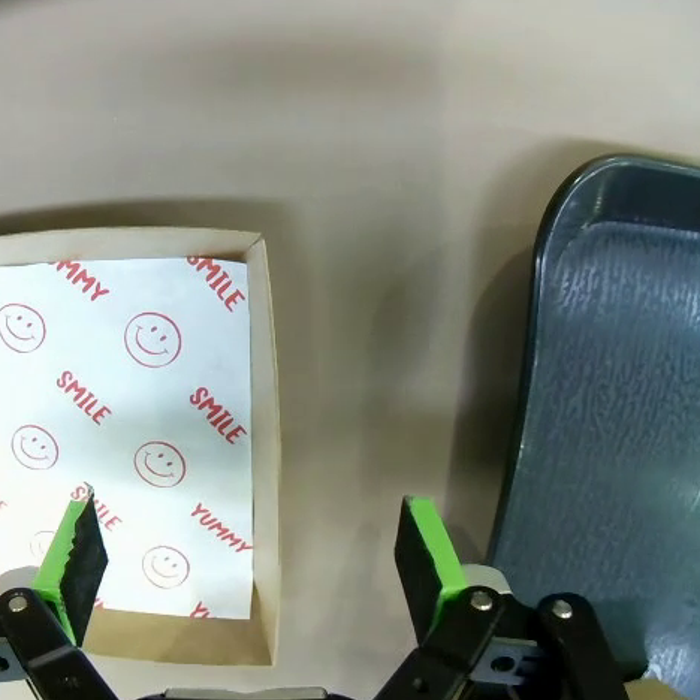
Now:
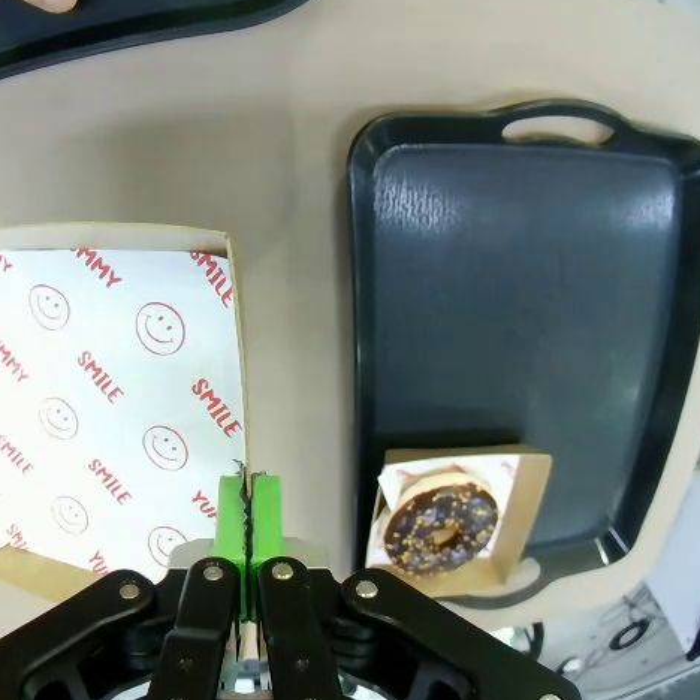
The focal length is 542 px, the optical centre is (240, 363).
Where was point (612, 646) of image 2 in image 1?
out of view
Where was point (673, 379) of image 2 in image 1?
out of view
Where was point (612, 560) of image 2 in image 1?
out of view
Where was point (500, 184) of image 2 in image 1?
out of view
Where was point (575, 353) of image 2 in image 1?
out of view
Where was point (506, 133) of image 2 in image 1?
out of view
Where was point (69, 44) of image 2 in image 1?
out of view
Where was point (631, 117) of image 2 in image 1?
out of view
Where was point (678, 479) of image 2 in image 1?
out of view
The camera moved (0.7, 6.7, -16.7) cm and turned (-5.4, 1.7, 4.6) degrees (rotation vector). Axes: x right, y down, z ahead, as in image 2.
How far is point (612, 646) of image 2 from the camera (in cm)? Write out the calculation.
In image 1: out of view, so can't triangulate
Depth by eye ≈ 190.4 cm
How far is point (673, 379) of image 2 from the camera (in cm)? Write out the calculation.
In image 1: out of view, so can't triangulate
Depth by eye ≈ 34.2 cm
